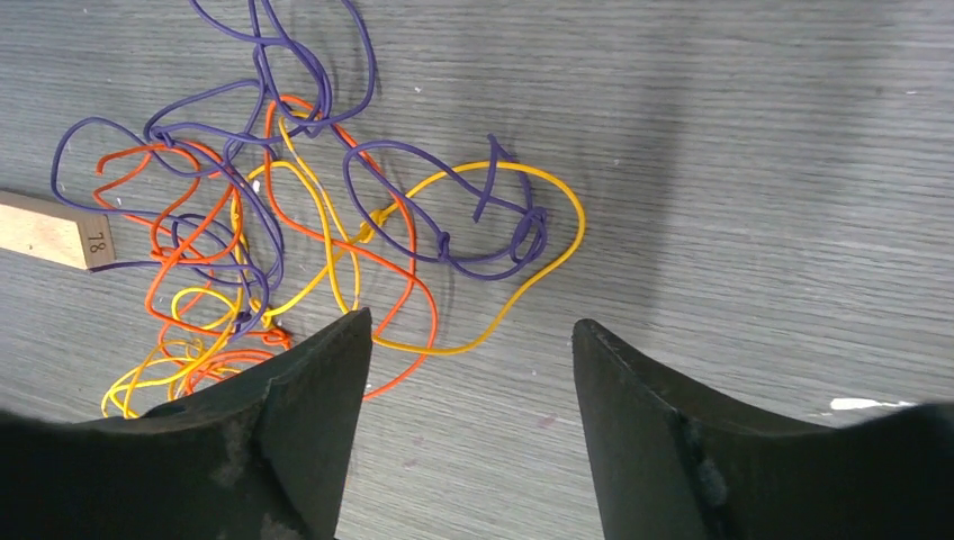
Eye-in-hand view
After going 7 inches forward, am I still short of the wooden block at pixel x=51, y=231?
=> no
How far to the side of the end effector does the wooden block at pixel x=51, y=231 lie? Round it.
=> left: 20 centimeters
